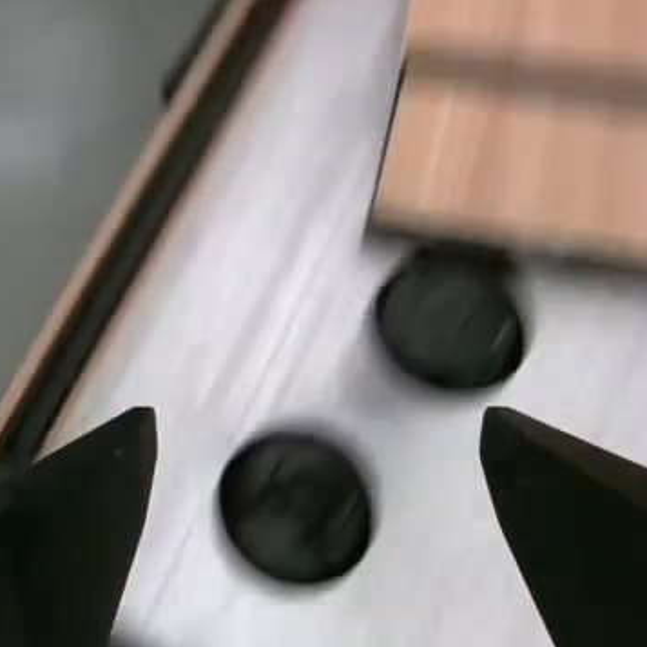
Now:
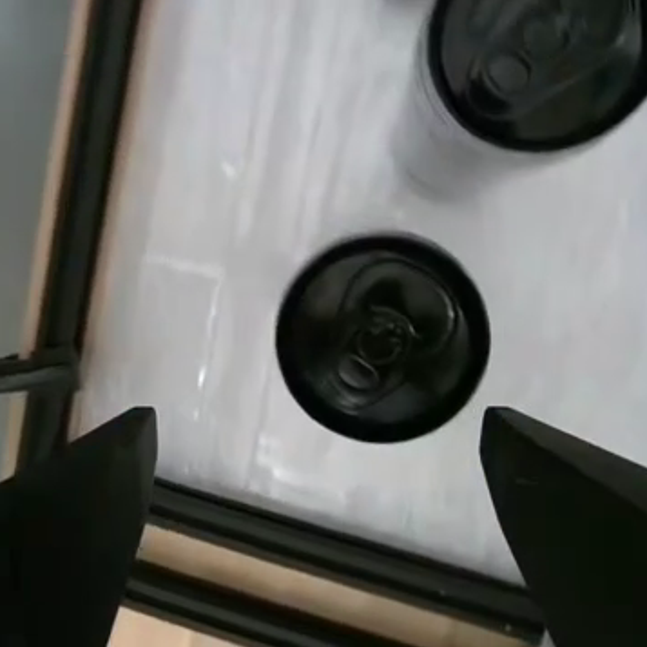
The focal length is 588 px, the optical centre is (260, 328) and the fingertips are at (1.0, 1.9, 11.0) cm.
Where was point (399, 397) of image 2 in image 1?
[304, 551]
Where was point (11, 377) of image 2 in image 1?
out of view
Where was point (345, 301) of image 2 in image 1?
[276, 472]
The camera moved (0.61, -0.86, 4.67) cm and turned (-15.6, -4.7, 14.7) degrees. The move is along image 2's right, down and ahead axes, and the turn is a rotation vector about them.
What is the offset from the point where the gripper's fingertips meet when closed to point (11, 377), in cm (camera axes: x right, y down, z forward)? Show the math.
In image 1: out of view, so can't triangulate
Depth by eye ~ 31.4 cm
Right of the camera = (x - centre x) * depth / focal length = (11 - 260) * 31.4 / 588 = -13.3 cm
Down from the camera = (y - centre y) * depth / focal length = (377 - 328) * 31.4 / 588 = 2.6 cm
From the fingertips = (right, down, depth) - fingertips = (-13.3, 2.6, 31.4) - (1.0, 1.9, 11.0) = (-14.3, 0.7, 20.4) cm
If I closed now, would that point be between the fingertips? no
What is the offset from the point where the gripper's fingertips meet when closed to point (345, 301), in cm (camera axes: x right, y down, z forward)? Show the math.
In image 1: (276, 472)
Lens distortion: too large to triangulate
Depth by eye ~ 15.8 cm
Right of the camera = (x - centre x) * depth / focal length = (345 - 260) * 15.8 / 588 = 2.3 cm
Down from the camera = (y - centre y) * depth / focal length = (301 - 328) * 15.8 / 588 = -0.7 cm
From the fingertips = (right, down, depth) - fingertips = (2.3, -0.7, 15.8) - (1.0, 1.9, 11.0) = (1.3, -2.6, 4.8) cm
If I closed now, would that point be between the fingertips? no
